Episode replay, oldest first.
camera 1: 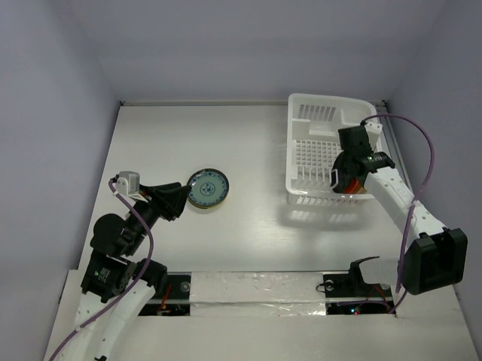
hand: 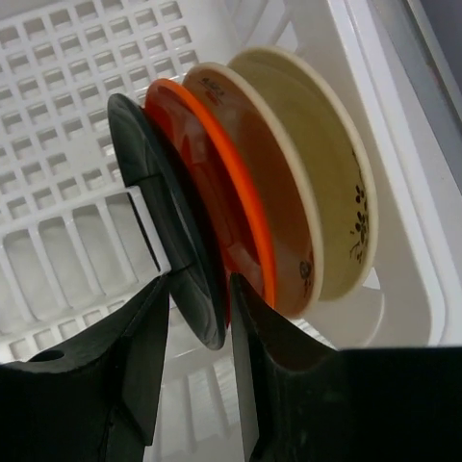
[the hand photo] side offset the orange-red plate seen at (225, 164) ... 1cm right
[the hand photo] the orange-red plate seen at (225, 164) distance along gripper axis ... 4cm
